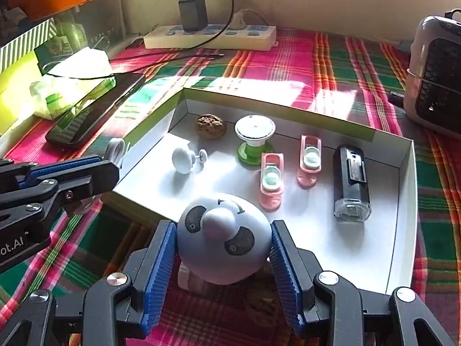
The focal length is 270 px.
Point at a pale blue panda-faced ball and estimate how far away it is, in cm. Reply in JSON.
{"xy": [221, 245], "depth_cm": 10.6}
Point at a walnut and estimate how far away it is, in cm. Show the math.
Pixel: (210, 127)
Endpoints: (196, 127), (226, 127)
Apparent span = 226 - 196 = 30 px
Actual span: about 2.9 cm
Distance = focal length * actual span / apparent span = 270 * 2.9 / 30 = 26.1 cm
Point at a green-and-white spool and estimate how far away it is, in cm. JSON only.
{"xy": [254, 138], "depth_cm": 21.5}
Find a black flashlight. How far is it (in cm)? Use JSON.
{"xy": [350, 181], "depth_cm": 18.5}
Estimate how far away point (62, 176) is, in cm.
12.7
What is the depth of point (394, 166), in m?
0.213
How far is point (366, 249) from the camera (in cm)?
16.5
